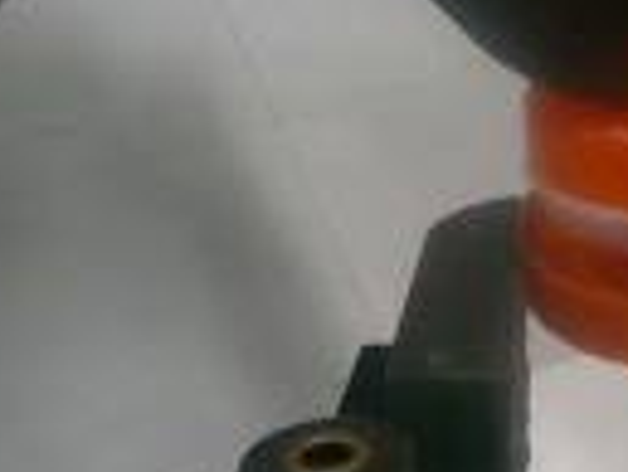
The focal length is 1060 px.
[INFO] point 498,167 depth from viewpoint: 0.23 meters.
[INFO] point 75,274 camera range: 0.22 meters.
[INFO] farther of point 552,201 and point 338,21: Point 338,21.
[INFO] distance from camera to point 55,469: 0.19 meters.
